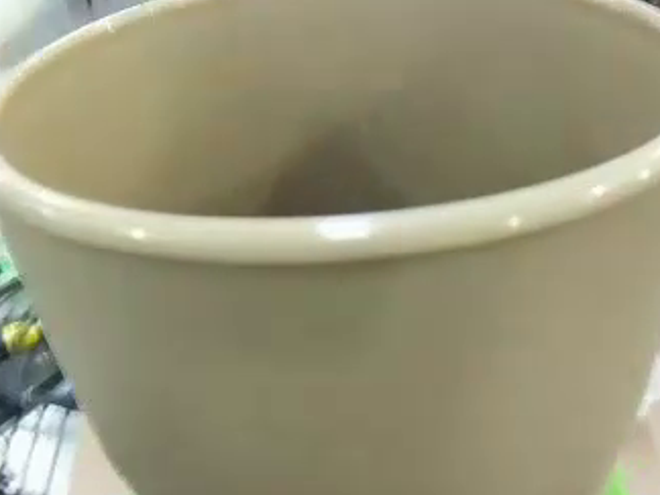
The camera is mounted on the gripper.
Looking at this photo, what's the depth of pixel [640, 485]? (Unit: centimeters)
About 44.8 cm.

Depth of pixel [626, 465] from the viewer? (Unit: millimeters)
About 463 mm from the camera.

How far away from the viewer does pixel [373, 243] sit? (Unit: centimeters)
Pixel [373, 243] sits about 5.0 cm away.

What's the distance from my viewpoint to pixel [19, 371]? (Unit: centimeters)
I'd say 75.2 cm.

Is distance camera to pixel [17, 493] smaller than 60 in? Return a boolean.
True

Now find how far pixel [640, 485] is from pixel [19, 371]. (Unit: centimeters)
I'd say 62.2 cm.

